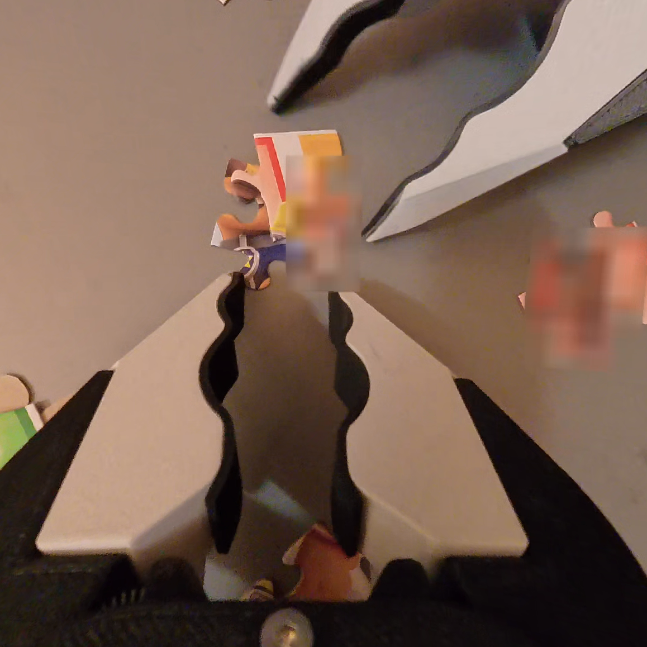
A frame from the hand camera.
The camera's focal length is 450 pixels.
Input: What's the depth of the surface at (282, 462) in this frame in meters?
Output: 0.150
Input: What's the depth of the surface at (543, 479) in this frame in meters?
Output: 0.075
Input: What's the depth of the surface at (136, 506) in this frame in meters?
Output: 0.066
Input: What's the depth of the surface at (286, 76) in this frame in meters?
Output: 0.148
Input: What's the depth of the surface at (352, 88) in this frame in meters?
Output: 0.176
